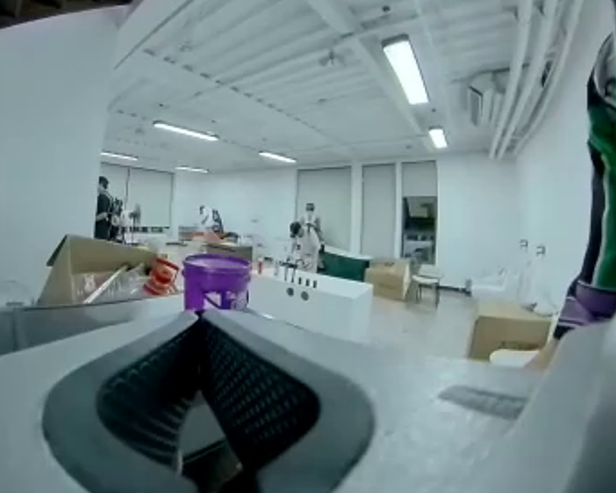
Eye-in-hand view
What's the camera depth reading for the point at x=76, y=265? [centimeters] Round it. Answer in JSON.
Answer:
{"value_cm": 96}
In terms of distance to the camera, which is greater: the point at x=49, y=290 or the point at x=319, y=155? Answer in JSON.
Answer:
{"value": "point at x=319, y=155"}
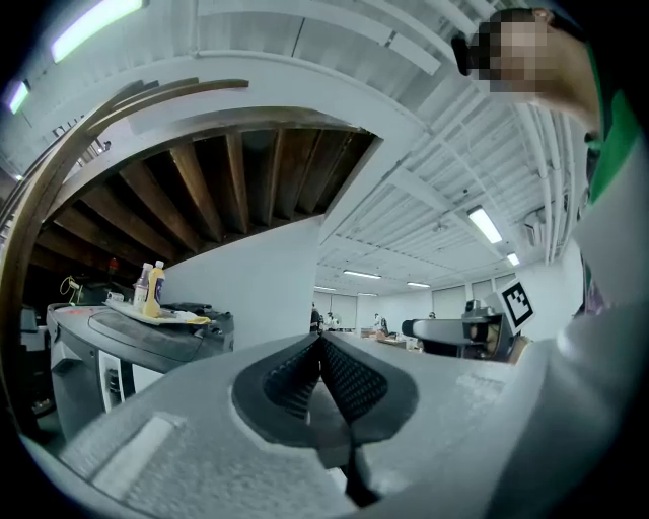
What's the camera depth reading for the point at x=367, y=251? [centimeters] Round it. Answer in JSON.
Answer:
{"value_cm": 322}
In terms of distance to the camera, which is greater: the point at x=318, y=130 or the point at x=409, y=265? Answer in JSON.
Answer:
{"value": "point at x=409, y=265"}
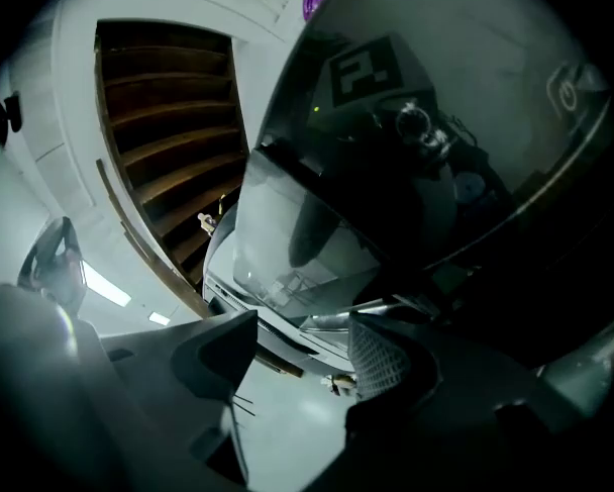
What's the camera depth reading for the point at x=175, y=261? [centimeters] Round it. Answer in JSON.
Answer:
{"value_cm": 103}
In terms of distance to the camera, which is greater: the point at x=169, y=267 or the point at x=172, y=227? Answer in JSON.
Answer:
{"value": "point at x=169, y=267"}
